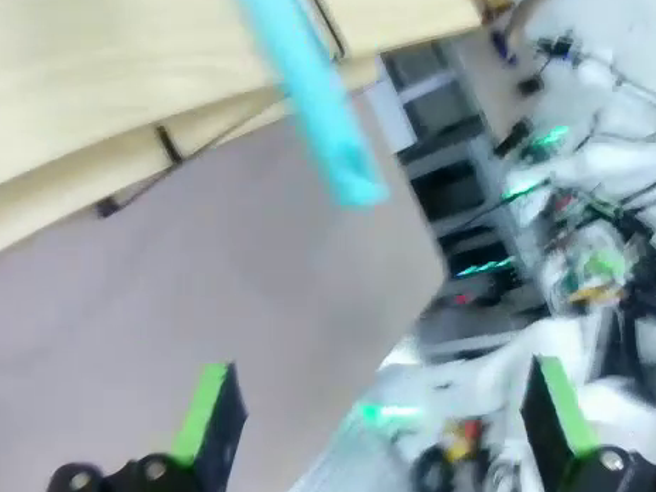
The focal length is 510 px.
Which one is farther, camera-wise: point <174, 409> or the boards at <50, 45>? Reply in plain English.

Point <174, 409> is the farther one.

Find the real distance, not the image one, between the boards at <50, 45> and point <115, 330>. Reply in plain English.

roughly 0.395 m

between point <304, 348> and point <388, 323> which is further from camera
Reply in plain English.

Point <388, 323> is more distant.

the depth at point <94, 297>? Reply in plain English.

Estimated at 0.514 m.

Less than 0.047 m from the camera: is that where point <581, 468> is? (Y/N)

N

Please give distance of point <94, 297> from point <304, 348>. Reply in plain English.

It comes to 0.320 m.

Depth reading at point <115, 330>? Reply in plain English.

Around 0.524 m.

